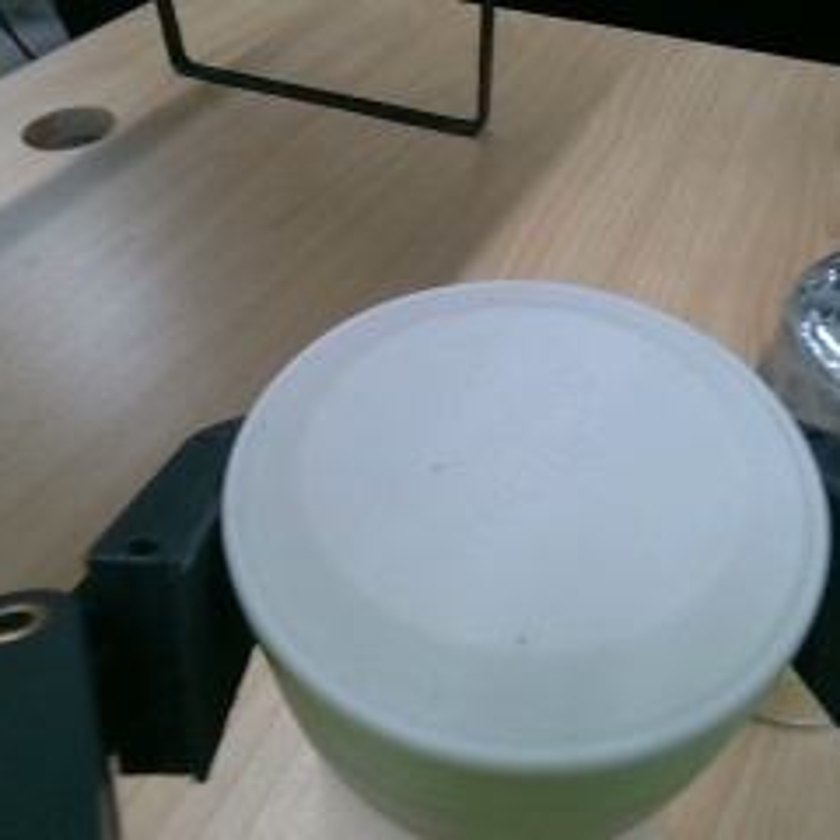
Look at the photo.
Q: Not the length, the width: how wide is the white lid located at (523,498)?
A: 60 mm
Q: What's the range from the camera to the white lid located at (523,498)?
A: Around 79 mm.
